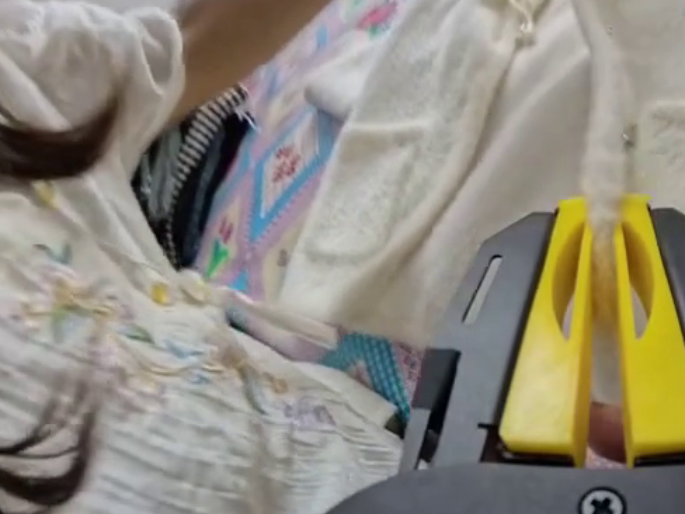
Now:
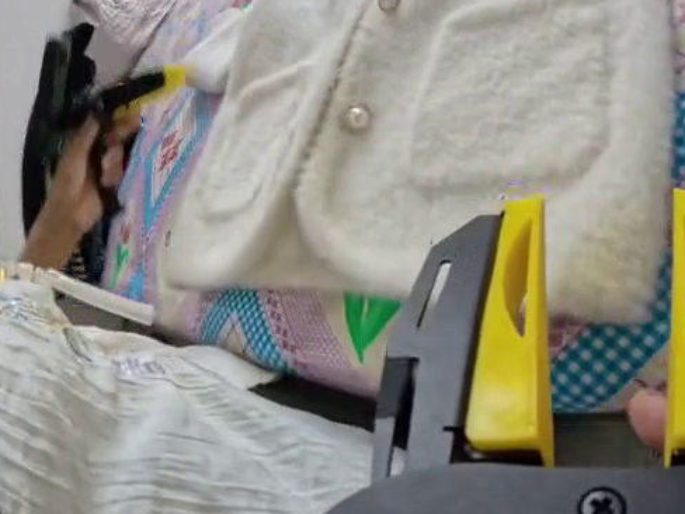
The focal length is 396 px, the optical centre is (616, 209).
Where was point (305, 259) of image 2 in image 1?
hidden
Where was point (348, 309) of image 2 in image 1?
hidden
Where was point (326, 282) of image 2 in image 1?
hidden
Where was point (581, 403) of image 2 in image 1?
out of view
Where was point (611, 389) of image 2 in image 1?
out of view
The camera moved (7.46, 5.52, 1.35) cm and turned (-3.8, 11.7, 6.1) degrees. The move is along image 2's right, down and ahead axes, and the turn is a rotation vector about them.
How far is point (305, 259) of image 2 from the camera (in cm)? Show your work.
Match in image 1: hidden, so can't triangulate
Estimated depth ≈ 23.9 cm
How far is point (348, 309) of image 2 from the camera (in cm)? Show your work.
Match in image 1: hidden, so can't triangulate
Estimated depth ≈ 23.9 cm
